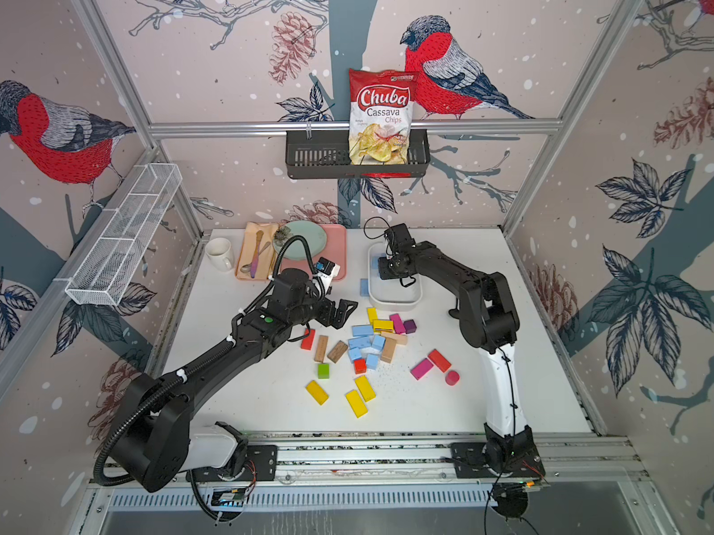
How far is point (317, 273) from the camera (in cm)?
69.6
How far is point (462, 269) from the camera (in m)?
0.671
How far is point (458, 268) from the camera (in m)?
0.678
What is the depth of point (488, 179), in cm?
110.5
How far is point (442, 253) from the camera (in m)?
0.754
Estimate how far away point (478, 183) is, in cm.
112.4
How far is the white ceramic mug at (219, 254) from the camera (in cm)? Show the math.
Physical size ~ 11.7 cm
Opposite edges: (216, 237), (222, 271)
Size in pixels = sqrt((222 - 216)**2 + (271 - 237)**2) = 35 px
Focal length ~ 320 px
Distance = focal length * physical size / size in pixels = 320 * 11.7 / 35 = 107.0 cm
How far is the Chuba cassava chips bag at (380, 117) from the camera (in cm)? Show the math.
Physical size ~ 17.4 cm
Opposite edges: (348, 117), (413, 117)
Size in pixels = 413 - 348 = 65 px
Distance = focal length * physical size / size in pixels = 320 * 17.4 / 65 = 85.7 cm
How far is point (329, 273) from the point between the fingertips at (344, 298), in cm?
12.1
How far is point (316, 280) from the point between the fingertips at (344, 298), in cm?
14.3
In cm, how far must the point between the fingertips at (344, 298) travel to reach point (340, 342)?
18.1
